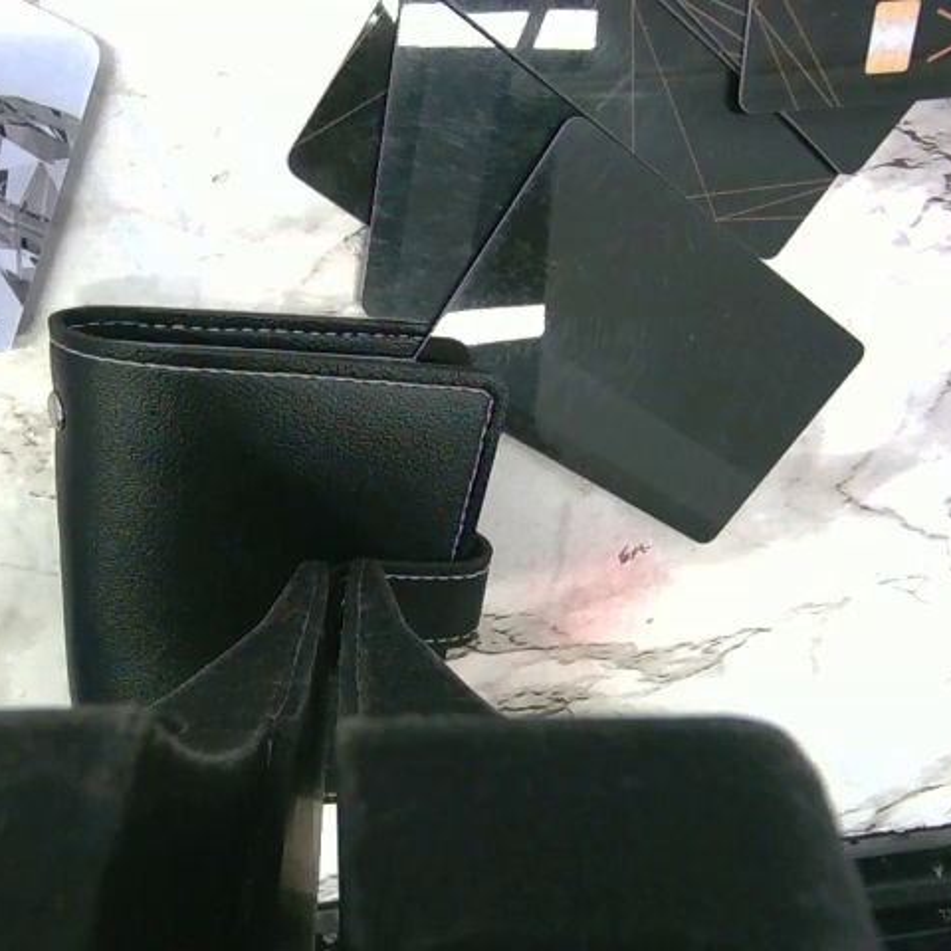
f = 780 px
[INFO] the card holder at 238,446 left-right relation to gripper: Left.
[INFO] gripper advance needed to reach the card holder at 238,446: 0.01 meters.
